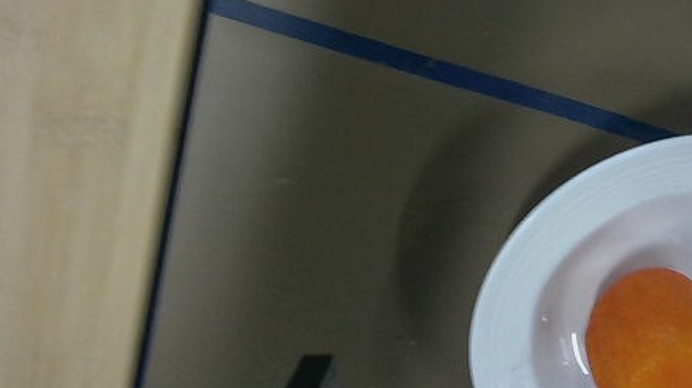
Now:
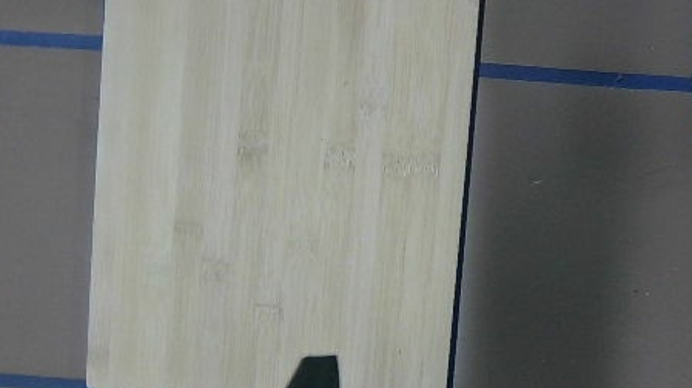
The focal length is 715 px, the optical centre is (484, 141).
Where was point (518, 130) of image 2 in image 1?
[263, 108]
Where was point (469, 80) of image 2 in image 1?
[184, 23]
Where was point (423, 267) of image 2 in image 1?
[94, 270]
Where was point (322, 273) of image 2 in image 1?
out of view
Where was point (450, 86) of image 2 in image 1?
[154, 27]
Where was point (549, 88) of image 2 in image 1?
[320, 57]
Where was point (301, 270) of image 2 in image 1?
out of view
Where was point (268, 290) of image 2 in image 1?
out of view
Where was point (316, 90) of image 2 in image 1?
out of view
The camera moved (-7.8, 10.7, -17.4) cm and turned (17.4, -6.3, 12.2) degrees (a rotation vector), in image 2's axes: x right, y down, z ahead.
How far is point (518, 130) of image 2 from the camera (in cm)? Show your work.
Same point in image 1: (263, 108)
Lens distortion: small
Corrected for the turn = (263, 108) rotated by (-17.4, 6.3, -12.2) degrees = (361, 366)
Shift in y = 366 - 130 = 236 px
Pixels from centre = 366 - 141 = 225 px
Depth = (focal length · move down - pixels from centre · move ahead) / shift = (715 · 10.7 - 225 · (-17.4)) / 236 = (7650.5 - (-3915)) / 236 = 11565.5 / 236 = 49.0 cm
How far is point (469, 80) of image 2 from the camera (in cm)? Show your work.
Same point in image 1: (184, 23)
Lens distortion: small
Corrected for the turn = (184, 23) rotated by (-17.4, 6.3, -12.2) degrees = (276, 297)
Shift in y = 297 - 80 = 217 px
Pixels from centre = 297 - 141 = 156 px
Depth = (focal length · move down - pixels from centre · move ahead) / shift = (715 · 10.7 - 156 · (-17.4)) / 217 = (7650.5 - (-2714.4)) / 217 = 10364.9 / 217 = 47.8 cm
